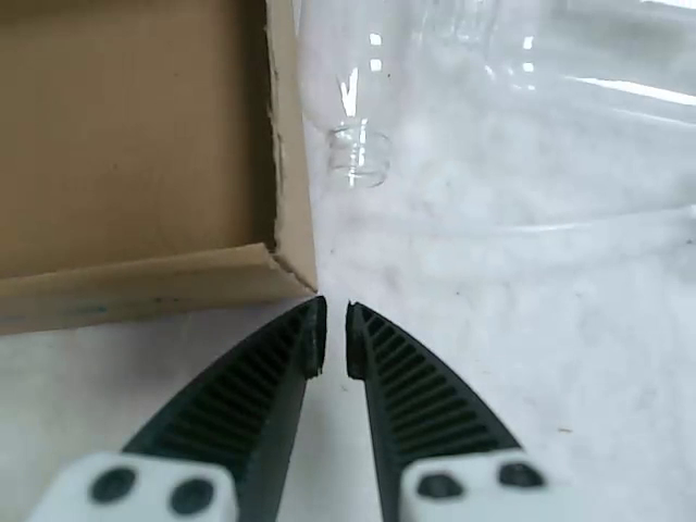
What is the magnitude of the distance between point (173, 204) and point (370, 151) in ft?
0.247

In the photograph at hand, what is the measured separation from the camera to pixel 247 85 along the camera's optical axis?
0.627ft

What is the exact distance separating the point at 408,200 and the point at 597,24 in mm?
90

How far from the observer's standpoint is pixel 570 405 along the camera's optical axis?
0.476 feet

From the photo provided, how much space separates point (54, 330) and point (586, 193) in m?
0.193

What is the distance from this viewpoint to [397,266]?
163 mm

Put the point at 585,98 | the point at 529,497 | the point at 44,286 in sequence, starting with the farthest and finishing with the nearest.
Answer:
1. the point at 585,98
2. the point at 44,286
3. the point at 529,497

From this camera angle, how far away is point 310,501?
0.151 m

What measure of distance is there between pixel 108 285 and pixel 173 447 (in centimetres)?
5.6

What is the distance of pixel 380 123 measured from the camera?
177 mm

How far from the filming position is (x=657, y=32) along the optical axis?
167 millimetres

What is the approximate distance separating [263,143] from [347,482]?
0.395 feet

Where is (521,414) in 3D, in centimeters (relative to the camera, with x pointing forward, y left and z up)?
(14.6, -5.3, -4.7)

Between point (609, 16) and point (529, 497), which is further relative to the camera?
point (609, 16)

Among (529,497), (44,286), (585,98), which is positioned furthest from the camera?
(585,98)

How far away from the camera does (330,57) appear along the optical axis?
188mm

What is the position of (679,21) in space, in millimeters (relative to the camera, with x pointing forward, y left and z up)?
(167, -115, 80)

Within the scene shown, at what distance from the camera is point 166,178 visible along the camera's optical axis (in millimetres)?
187

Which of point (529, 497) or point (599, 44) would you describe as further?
point (599, 44)

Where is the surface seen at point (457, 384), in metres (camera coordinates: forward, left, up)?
(0.102, -0.024, -0.027)

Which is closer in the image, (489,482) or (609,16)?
(489,482)

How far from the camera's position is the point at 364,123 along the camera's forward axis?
178 mm

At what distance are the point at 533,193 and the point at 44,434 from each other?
19.1cm
